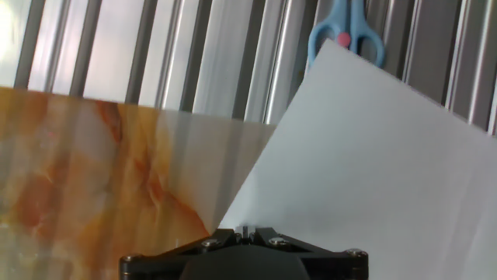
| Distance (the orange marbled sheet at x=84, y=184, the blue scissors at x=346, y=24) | 22.7 centimeters |
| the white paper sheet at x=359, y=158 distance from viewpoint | 25.3 centimeters |
